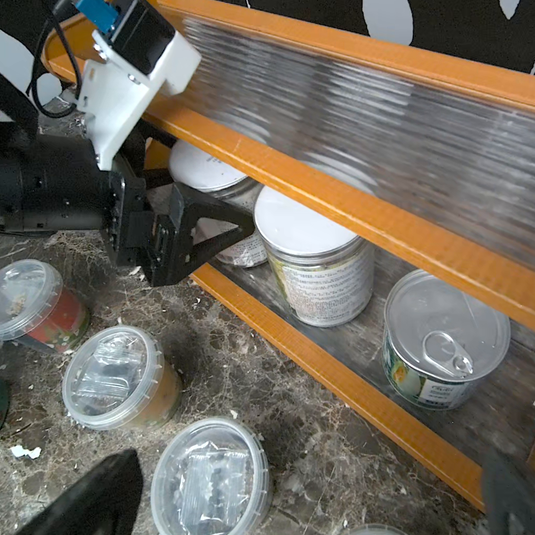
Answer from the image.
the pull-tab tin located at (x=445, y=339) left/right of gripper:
Right.
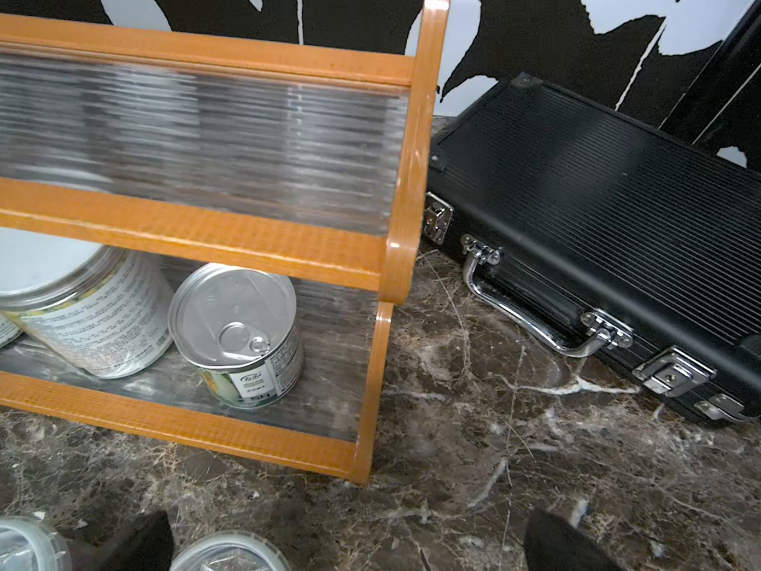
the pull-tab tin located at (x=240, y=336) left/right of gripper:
Left.
